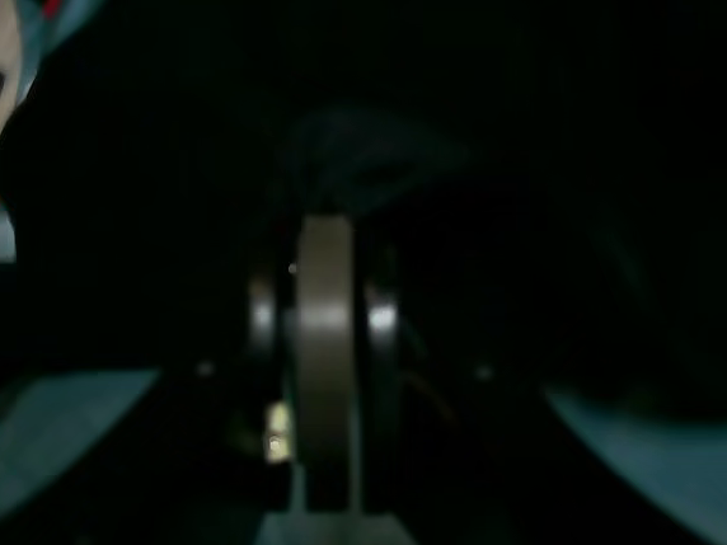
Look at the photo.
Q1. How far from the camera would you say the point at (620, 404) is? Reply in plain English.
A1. Estimated at 17.1 cm.

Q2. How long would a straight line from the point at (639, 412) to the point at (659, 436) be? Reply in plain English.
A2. I'd say 0.7 cm.

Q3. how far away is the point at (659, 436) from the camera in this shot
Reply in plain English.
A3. It's roughly 16.5 cm from the lens.

